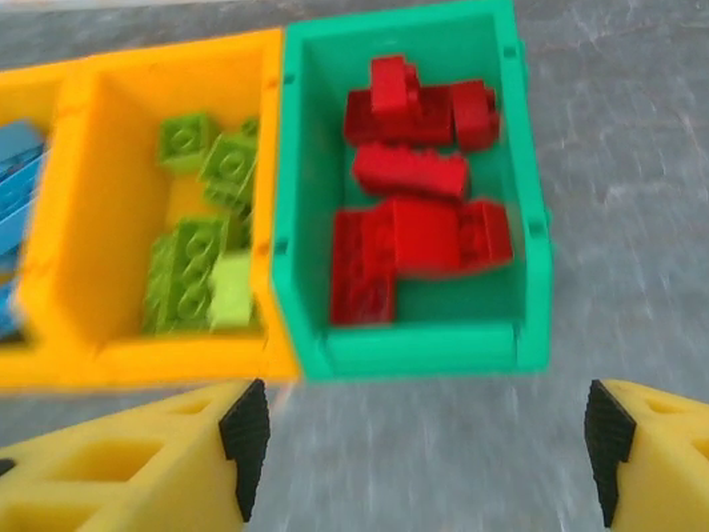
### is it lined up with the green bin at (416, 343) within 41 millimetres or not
No

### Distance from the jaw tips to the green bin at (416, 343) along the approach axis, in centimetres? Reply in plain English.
The gripper's remaining advance to be level with the green bin at (416, 343) is 12.4 centimetres.

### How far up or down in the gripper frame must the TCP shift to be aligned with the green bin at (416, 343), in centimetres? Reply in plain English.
The gripper's vertical error to the green bin at (416, 343), expressed in its own frame, is 9.2 centimetres down.

